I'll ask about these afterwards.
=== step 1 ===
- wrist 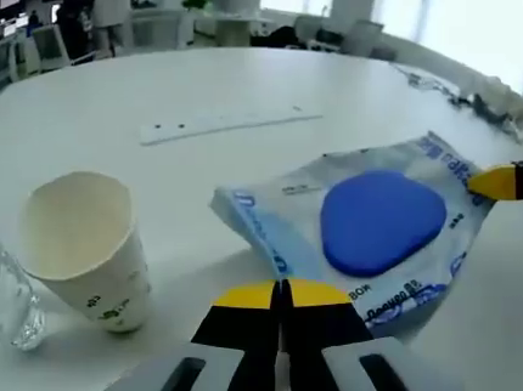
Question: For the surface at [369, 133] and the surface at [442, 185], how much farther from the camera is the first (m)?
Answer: 0.209m

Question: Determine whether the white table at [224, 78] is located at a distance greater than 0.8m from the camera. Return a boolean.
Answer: False

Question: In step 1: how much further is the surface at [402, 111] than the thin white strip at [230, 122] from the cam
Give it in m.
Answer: 0.156m

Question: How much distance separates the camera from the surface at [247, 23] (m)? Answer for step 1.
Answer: 2.443m

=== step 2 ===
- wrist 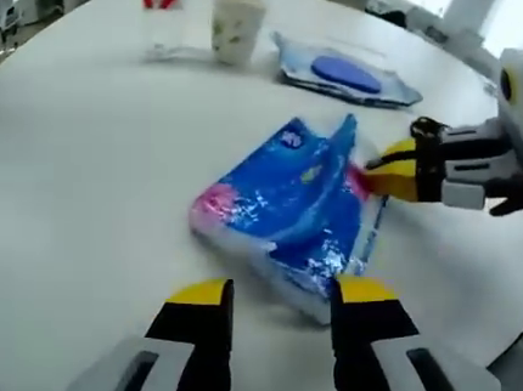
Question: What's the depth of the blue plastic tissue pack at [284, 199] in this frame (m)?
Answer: 0.161m

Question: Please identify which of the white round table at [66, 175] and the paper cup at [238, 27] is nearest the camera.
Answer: The white round table

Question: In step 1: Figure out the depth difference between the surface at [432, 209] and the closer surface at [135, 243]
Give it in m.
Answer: 0.051m

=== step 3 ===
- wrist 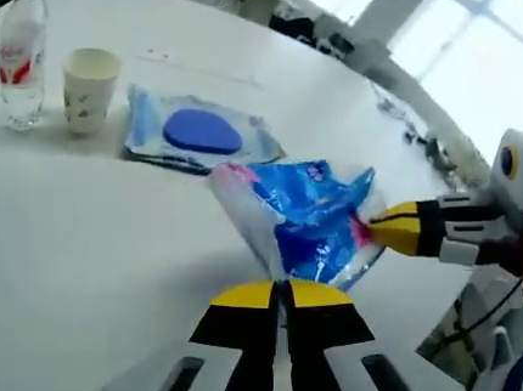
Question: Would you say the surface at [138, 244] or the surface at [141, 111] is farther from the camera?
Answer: The surface at [141, 111]

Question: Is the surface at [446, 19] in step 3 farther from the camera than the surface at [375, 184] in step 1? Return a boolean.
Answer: True

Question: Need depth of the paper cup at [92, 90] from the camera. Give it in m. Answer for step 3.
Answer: 0.197m

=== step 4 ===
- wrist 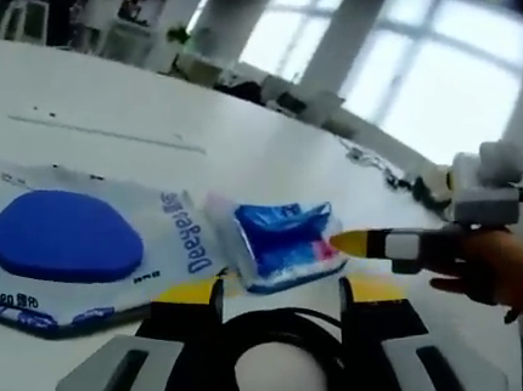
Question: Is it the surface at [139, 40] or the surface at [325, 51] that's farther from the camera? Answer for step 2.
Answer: The surface at [325, 51]

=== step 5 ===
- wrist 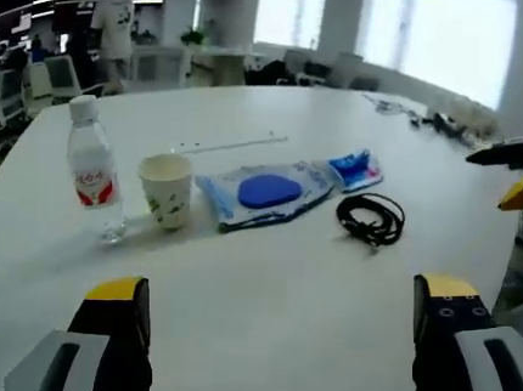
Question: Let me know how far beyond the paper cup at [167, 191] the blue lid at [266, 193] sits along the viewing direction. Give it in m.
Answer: 0.114m

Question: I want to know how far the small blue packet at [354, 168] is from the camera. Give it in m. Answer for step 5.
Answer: 0.492m

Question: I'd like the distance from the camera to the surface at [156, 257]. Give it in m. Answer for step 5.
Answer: 0.283m

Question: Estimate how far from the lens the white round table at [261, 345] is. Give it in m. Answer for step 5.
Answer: 0.213m

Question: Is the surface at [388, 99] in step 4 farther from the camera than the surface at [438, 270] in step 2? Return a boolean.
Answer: True

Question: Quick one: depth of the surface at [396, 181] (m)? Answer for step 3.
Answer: 0.581m

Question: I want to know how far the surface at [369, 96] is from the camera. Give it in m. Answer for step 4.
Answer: 2.311m

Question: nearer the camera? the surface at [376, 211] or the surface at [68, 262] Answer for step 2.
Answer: The surface at [68, 262]

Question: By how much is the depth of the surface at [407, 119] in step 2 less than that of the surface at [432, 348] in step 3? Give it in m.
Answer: 0.827m

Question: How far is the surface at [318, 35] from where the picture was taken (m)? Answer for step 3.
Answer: 2.411m

